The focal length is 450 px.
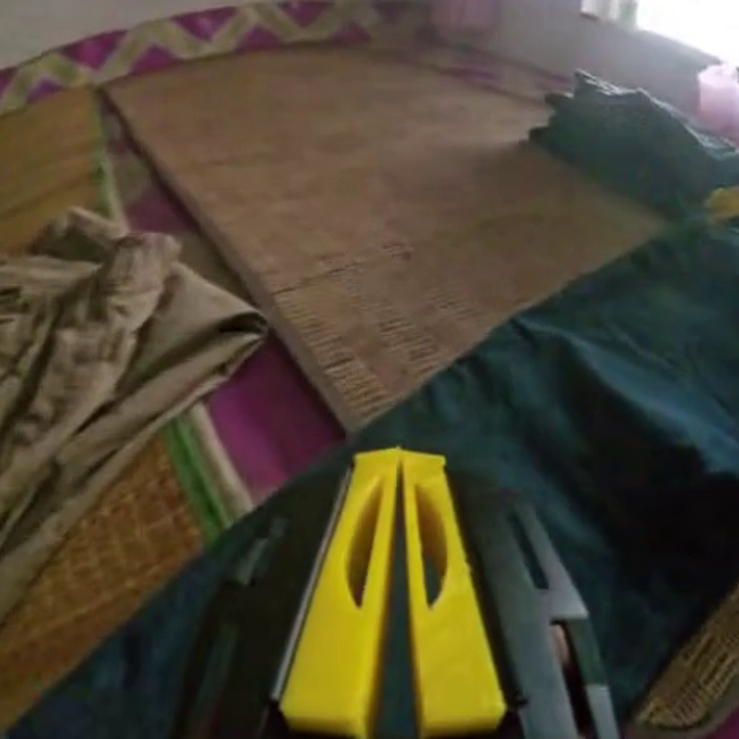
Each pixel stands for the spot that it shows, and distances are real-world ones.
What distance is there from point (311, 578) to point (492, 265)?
1.556 ft

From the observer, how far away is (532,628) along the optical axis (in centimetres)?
6.4

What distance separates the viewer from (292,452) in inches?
13.04

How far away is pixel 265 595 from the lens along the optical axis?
0.075m

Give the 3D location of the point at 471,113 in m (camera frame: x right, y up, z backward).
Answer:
(0.223, 0.606, -0.954)

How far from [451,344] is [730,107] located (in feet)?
3.969

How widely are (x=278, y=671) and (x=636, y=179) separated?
867 mm

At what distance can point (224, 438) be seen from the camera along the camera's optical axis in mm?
335

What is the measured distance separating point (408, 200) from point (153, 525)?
507 millimetres

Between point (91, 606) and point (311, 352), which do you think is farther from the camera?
point (311, 352)

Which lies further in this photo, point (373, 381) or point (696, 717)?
point (373, 381)

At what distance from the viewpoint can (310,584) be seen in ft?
0.253

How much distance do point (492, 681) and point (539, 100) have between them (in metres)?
1.486

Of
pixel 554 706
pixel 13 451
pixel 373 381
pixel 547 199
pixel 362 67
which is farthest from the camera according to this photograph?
pixel 362 67

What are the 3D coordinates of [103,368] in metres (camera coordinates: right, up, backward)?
(-0.200, 0.007, -0.307)

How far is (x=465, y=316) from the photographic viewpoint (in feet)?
1.413

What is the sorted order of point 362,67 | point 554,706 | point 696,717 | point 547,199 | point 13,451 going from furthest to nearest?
point 362,67 → point 547,199 → point 13,451 → point 696,717 → point 554,706

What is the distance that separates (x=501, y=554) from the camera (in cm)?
8.0

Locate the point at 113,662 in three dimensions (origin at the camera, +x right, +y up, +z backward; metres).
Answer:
(-0.154, -0.159, -0.198)

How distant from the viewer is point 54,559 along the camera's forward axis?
0.794 ft

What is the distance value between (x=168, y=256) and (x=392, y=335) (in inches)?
8.72

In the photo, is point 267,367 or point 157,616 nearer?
point 157,616

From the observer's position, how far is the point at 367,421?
1.100 ft
